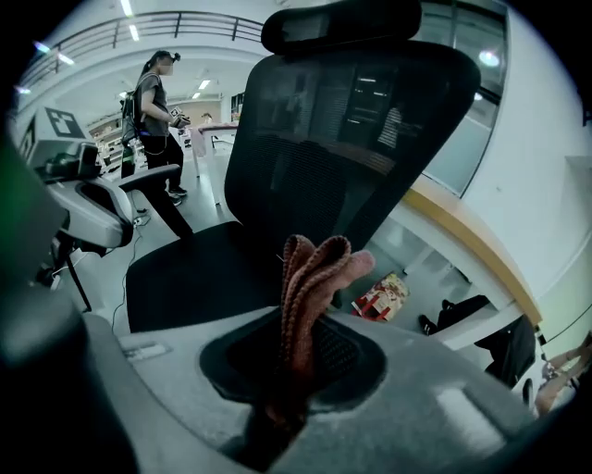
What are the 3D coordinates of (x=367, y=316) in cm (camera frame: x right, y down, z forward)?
(39.6, 43.9, 68.4)

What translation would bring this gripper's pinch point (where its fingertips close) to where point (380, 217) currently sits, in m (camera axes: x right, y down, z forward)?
(0.120, -0.082, 0.067)

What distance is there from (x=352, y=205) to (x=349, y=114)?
0.142 m

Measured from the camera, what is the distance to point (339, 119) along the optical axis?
17.5 cm

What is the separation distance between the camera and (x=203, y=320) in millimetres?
252

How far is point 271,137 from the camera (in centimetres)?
26.1

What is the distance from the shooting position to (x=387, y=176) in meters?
0.158

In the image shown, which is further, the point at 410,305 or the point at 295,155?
the point at 410,305

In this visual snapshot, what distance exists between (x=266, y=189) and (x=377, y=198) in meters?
0.228

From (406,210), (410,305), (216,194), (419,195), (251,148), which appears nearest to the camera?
(419,195)

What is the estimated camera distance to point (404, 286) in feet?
2.494

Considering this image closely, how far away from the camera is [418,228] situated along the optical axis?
0.616ft

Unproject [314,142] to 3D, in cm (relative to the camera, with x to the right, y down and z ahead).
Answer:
(2.9, -16.3, 20.9)

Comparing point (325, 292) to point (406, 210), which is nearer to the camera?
point (325, 292)

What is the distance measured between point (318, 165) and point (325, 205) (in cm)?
6.9

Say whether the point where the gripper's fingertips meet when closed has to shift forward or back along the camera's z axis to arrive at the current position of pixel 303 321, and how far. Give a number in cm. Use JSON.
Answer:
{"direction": "back", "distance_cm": 2.8}

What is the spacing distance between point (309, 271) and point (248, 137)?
37.6 cm

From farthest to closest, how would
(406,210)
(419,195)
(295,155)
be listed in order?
(295,155) → (406,210) → (419,195)

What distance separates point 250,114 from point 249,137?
0.233 ft

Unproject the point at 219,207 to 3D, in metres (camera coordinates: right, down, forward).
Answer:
(-0.793, -0.312, 1.302)

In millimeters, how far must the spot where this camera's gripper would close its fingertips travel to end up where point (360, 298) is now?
866

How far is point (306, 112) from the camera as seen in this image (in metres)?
0.202

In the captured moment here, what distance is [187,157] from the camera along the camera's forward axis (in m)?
2.558

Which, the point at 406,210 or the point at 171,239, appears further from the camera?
the point at 171,239

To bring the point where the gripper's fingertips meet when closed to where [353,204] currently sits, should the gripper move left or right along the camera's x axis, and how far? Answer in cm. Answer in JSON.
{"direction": "right", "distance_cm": 9.1}

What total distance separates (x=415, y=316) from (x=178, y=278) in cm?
136.0

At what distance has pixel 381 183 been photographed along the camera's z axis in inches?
6.52
